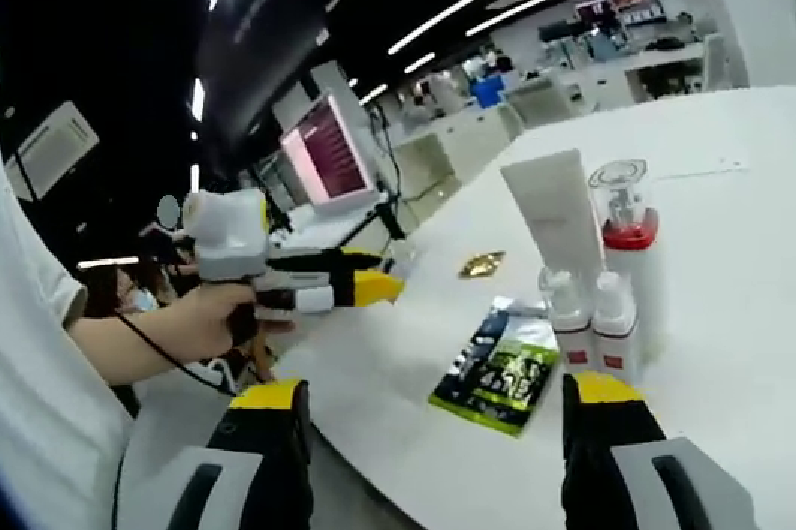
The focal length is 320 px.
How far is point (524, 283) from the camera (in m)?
0.408
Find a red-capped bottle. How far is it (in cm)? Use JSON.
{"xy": [629, 241], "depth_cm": 17.8}
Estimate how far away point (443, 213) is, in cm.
81.0
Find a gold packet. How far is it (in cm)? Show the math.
Position in the image: (482, 265)
Endpoints: (461, 270), (502, 261)
Apparent span = √((502 - 461)² + (270 - 261)²) = 42 px
Actual span ≈ 7.0 cm
Depth = focal length × actual span / apparent span = 320 × 7.0 / 42 = 53.3 cm
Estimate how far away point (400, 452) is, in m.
0.264
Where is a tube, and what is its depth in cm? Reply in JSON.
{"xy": [552, 219], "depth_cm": 21.5}
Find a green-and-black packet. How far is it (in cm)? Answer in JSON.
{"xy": [497, 369], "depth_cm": 30.2}
